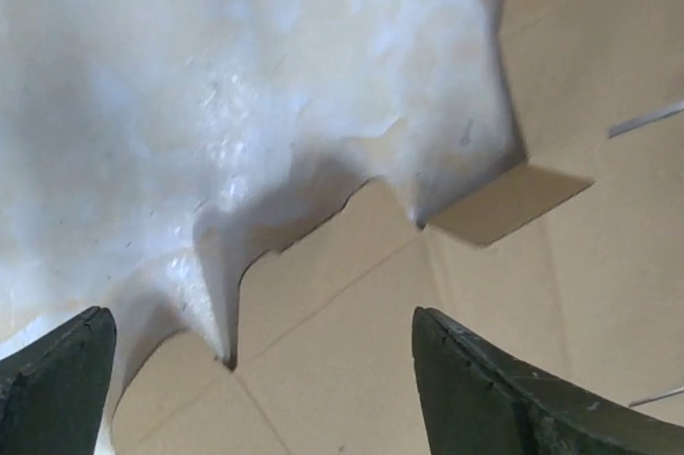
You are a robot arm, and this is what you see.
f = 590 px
### Does the end effector need a leftward or rightward shift to align with the box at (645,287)?
right

### From where this photo was taken, how far away is the box? Roughly is fine.
225 millimetres

